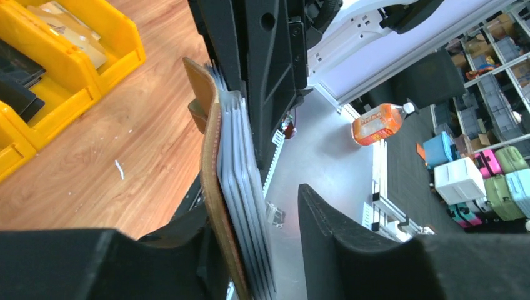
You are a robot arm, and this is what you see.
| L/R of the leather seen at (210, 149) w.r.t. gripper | left |
